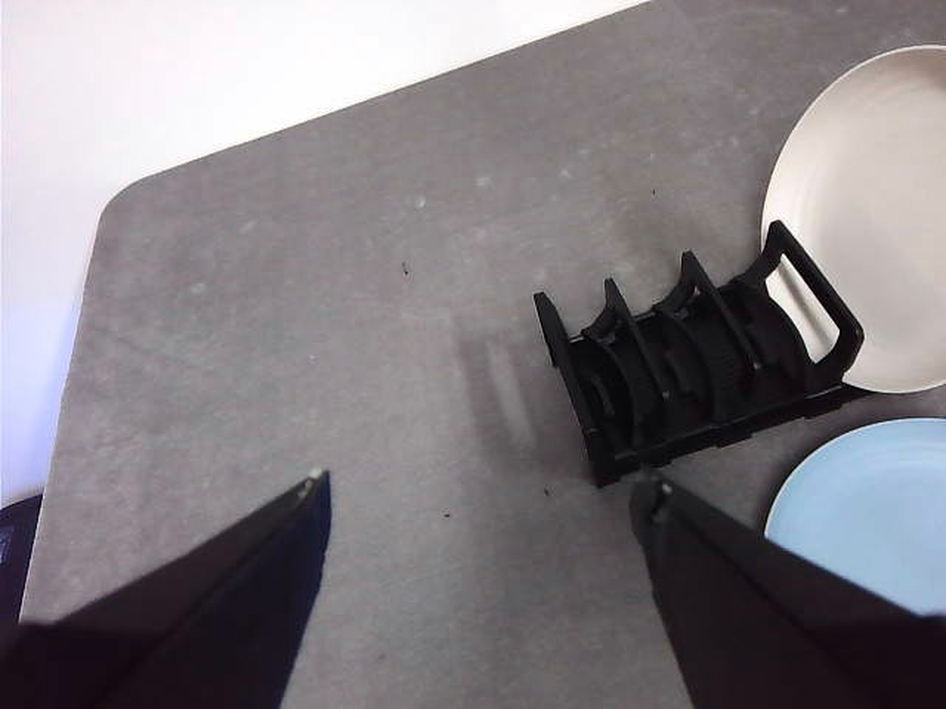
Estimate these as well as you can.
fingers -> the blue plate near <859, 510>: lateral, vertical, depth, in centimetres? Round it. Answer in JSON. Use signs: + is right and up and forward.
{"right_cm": 23, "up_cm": -16, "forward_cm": 24}

